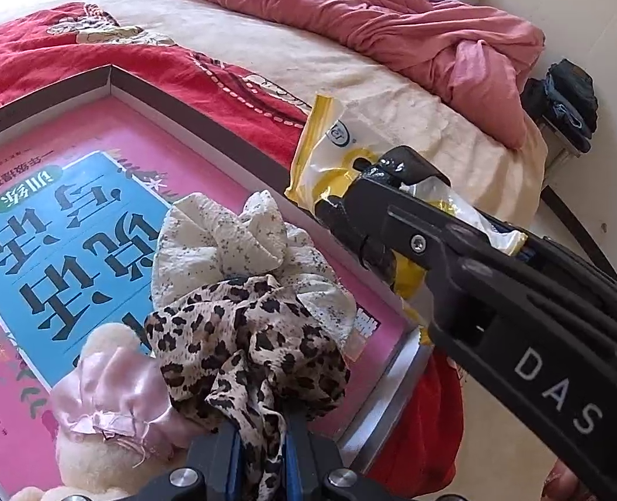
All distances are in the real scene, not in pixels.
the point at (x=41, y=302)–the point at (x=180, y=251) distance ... 0.08 metres
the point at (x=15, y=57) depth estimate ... 0.24 metres
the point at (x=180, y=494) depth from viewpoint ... 0.06 metres
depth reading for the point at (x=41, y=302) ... 0.14 metres
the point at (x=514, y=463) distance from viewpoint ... 0.80 metres
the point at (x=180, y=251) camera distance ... 0.15 metres
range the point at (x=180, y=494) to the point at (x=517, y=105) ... 0.67 metres
